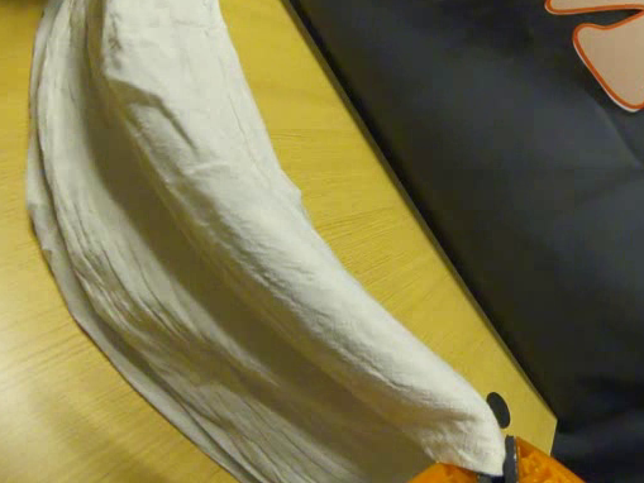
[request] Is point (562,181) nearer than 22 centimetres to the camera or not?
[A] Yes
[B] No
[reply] [B] No
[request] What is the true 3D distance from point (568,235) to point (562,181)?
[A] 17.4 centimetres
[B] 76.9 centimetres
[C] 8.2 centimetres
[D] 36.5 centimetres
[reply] [C] 8.2 centimetres
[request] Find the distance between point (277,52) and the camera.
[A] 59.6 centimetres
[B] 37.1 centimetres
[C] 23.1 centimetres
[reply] [A] 59.6 centimetres
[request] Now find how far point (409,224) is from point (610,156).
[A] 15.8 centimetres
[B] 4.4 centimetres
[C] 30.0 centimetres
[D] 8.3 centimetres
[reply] [C] 30.0 centimetres
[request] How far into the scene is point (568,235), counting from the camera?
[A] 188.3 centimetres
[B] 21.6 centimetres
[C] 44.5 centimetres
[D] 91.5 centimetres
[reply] [C] 44.5 centimetres
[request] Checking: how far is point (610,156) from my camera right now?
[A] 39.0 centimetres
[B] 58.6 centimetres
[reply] [A] 39.0 centimetres
